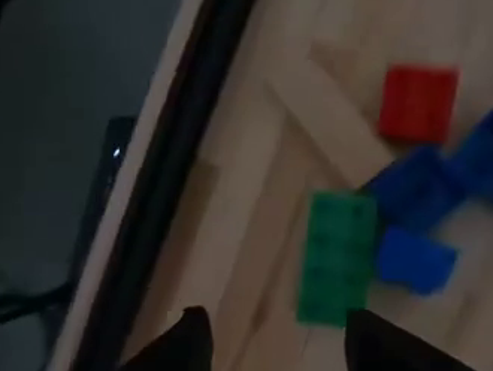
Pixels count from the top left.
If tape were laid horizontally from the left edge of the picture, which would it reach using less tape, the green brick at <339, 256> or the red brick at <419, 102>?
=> the green brick
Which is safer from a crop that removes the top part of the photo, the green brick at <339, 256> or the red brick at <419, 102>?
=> the green brick
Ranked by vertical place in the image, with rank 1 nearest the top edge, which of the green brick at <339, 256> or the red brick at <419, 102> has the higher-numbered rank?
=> the green brick
